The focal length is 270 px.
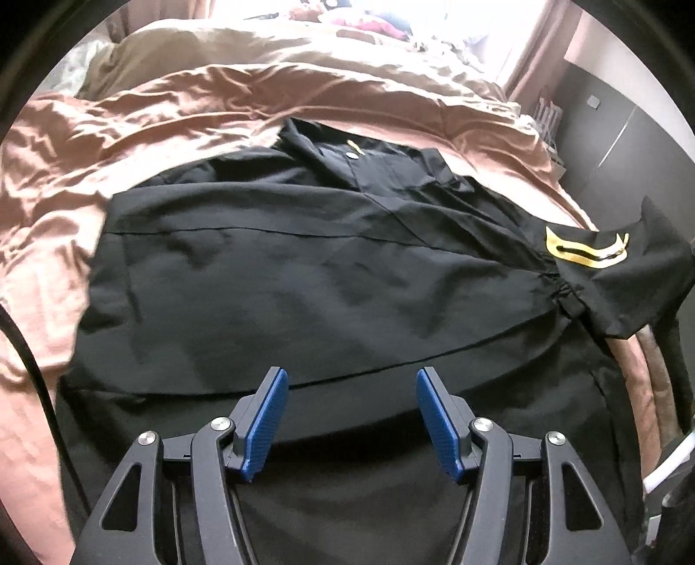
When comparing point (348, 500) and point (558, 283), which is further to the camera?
point (558, 283)

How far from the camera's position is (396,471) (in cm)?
12.6

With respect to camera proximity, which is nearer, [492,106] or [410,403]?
[410,403]

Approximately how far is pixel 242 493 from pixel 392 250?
201 mm

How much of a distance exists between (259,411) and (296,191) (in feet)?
0.636

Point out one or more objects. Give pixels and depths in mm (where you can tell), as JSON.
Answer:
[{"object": "black shirt", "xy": [304, 278], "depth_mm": 181}, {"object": "rumpled rust-pink sheet", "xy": [56, 182]}, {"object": "beige blanket", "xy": [243, 48]}, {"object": "collar", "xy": [348, 152], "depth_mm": 306}, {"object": "yellow emblem", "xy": [586, 250]}]

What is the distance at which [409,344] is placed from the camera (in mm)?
169

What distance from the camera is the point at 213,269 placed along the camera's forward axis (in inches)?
6.58

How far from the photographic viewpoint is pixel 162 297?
5.77 inches

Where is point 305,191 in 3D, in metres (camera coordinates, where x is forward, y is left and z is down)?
(0.224, 0.040, -0.097)

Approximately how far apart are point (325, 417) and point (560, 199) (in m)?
0.720

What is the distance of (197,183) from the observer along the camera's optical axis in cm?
20.3

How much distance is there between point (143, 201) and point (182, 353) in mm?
155

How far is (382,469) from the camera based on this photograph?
12.6cm

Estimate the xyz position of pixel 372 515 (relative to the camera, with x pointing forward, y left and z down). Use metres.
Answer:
(0.108, -0.012, 0.117)

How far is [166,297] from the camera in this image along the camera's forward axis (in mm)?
147

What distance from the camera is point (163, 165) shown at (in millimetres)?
252

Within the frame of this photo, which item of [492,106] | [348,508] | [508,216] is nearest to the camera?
[348,508]
